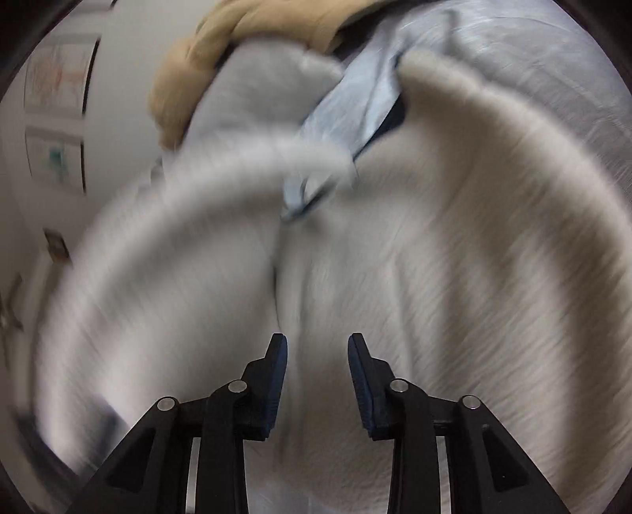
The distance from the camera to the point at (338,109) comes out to 0.314 metres.
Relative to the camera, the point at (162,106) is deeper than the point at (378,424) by 0.335 metres.
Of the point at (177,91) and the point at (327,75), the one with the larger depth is the point at (177,91).
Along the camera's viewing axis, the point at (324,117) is 0.336 metres out.
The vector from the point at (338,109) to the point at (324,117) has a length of 0.032 metres.
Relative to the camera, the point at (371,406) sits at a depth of 0.070 metres.
